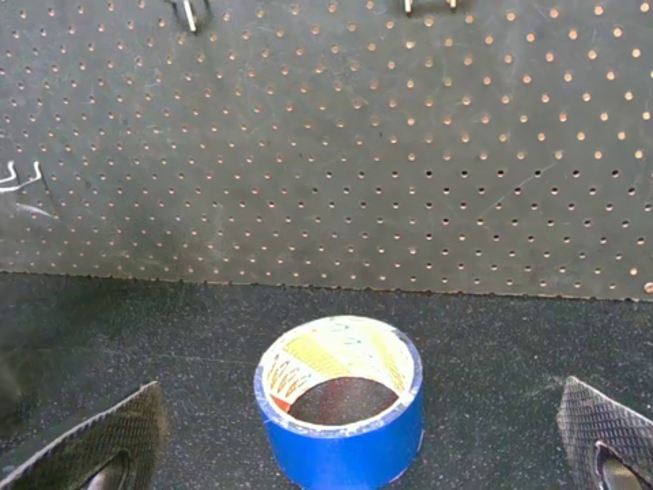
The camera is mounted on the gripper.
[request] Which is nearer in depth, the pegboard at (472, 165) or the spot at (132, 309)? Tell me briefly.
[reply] Looks like the pegboard at (472, 165).
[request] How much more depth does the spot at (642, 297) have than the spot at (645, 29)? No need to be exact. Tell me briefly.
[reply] 7 centimetres more distance.
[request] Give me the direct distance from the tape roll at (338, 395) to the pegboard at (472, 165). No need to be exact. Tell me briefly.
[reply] Straight line: 19 centimetres.
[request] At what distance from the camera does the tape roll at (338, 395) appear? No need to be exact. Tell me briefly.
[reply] About 29 centimetres from the camera.
